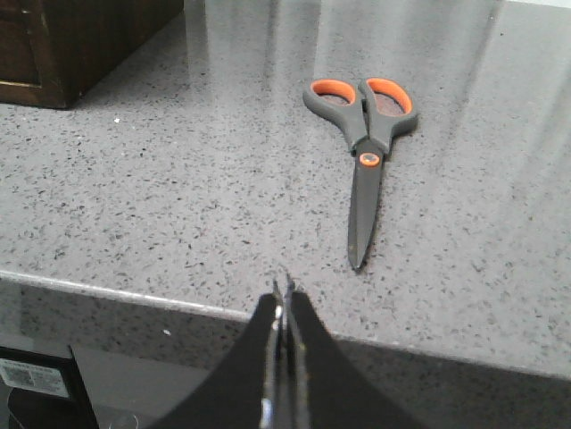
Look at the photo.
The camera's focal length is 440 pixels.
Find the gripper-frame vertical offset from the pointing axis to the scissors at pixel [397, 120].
up by 0.023 metres

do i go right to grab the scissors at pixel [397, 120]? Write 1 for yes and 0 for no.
1

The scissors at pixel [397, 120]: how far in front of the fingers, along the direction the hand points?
around 0.187 metres

